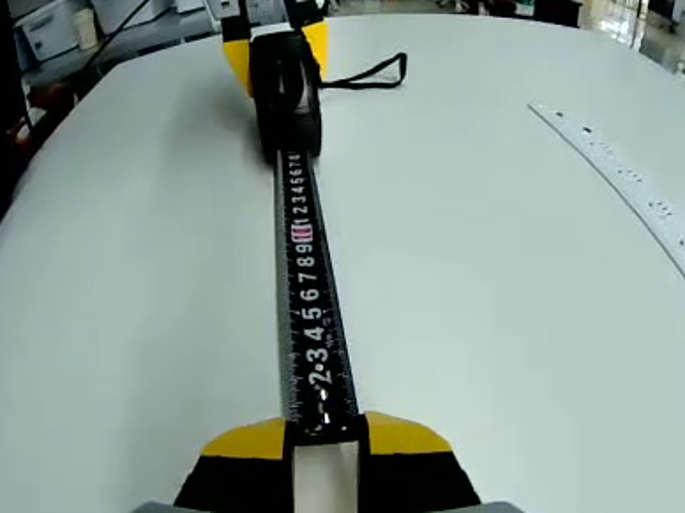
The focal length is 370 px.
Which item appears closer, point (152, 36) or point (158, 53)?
point (158, 53)

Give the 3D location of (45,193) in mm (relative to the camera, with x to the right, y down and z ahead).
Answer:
(-279, -57, 265)

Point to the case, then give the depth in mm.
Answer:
(290,97), 223 mm

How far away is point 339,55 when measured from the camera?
16.94 inches

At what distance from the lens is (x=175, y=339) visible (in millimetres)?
167

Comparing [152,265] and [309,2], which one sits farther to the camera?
[309,2]

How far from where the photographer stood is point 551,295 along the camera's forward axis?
0.573 ft

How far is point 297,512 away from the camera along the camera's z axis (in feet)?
0.379

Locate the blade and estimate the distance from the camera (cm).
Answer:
(308, 302), 15.9 cm

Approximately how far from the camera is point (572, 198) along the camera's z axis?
0.226 m

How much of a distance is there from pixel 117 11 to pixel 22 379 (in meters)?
1.449

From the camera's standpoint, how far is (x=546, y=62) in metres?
0.427

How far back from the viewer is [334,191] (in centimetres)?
23.7

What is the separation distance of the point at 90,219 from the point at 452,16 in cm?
71.9

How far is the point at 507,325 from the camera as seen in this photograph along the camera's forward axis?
0.166 m

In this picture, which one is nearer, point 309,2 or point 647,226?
point 647,226

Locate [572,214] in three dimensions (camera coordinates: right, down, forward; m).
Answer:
(0.155, -0.027, 0.215)

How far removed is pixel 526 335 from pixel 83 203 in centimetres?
32.0

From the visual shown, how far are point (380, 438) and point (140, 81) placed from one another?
0.560 m
